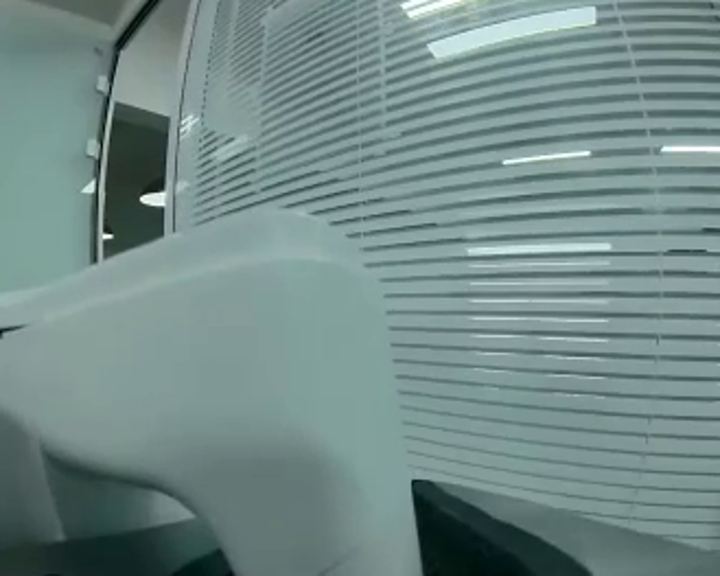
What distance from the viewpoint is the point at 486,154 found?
16.42 inches

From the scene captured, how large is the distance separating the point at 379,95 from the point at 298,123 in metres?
0.177

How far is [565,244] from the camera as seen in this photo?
14.22 inches

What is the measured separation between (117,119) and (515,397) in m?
2.277

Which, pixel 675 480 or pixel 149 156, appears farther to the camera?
pixel 149 156

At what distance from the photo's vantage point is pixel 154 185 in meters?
1.844

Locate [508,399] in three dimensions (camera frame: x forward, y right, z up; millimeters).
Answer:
(396, 197, -147)

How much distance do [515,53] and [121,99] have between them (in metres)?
2.041

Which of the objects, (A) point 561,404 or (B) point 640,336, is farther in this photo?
(A) point 561,404

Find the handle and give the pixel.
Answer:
[283,423]

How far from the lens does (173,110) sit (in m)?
0.840

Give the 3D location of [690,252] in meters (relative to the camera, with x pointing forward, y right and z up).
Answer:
(0.277, 0.378, 0.051)

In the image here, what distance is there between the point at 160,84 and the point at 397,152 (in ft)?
6.499

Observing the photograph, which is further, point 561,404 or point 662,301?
point 561,404

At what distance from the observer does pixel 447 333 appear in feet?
1.467

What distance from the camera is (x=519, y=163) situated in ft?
1.291

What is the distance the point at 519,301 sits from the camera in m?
0.393

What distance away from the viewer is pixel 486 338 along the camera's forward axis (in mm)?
415
